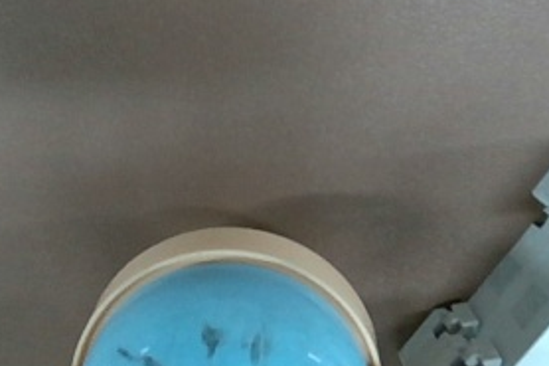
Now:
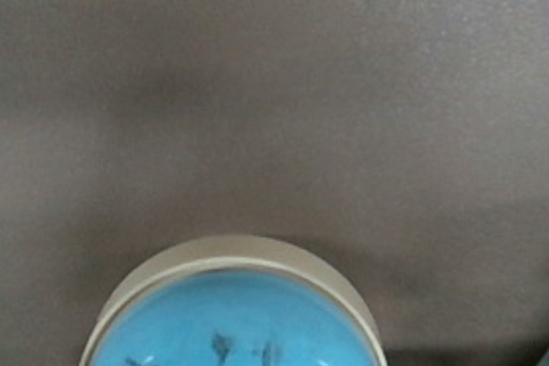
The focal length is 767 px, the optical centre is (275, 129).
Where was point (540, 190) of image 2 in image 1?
[489, 139]
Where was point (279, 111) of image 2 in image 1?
[265, 69]
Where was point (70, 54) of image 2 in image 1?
[85, 18]
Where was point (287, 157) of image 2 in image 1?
[272, 108]
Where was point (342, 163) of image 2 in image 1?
[320, 114]
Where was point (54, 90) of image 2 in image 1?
[71, 49]
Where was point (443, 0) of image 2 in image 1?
out of view
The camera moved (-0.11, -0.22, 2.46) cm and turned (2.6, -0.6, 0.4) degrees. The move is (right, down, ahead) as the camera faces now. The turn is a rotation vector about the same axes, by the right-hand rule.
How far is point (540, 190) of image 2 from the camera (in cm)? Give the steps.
Match in image 1: (489, 139)
Lens distortion: small
Without the rotation = (489, 139) rotated by (-2.6, 0.6, -0.4) degrees = (498, 172)
Disparity in x = 498 - 540 = -42 px
Pixels from centre = 498 - 275 = 223 px
Depth = (focal length * move right - pixels from centre * move ahead) / disparity = (767 * (-0.11) - 223 * 2.46) / (-42) = (-84.37 - 548.58) / (-42) = -632.95 / (-42) = 15.1 cm
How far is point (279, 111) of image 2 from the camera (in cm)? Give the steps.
Match in image 1: (265, 69)
Lens distortion: small
Without the rotation = (265, 69) rotated by (-2.6, 0.6, -0.4) degrees = (273, 104)
Disparity in y = 104 - 111 = -7 px, too small to triangulate
Estimated depth ~ 15.2 cm
